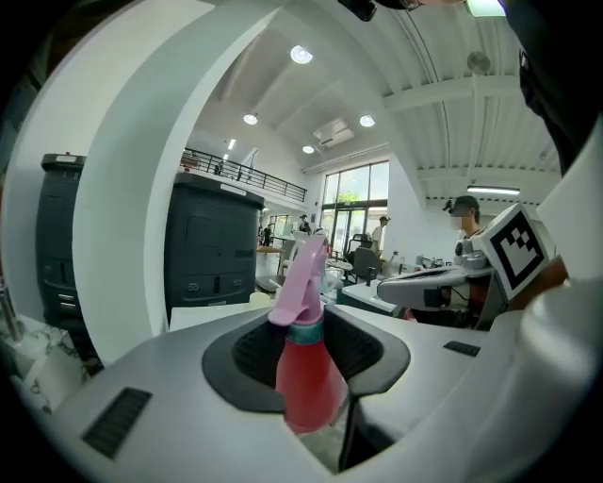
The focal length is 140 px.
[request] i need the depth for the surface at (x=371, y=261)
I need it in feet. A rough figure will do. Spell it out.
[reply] Six feet
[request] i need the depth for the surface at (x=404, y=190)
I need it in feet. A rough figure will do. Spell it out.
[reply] Thirteen feet
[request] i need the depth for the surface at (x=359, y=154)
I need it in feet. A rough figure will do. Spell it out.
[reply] Seventeen feet
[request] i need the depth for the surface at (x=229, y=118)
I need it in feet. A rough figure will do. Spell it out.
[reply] Thirteen feet
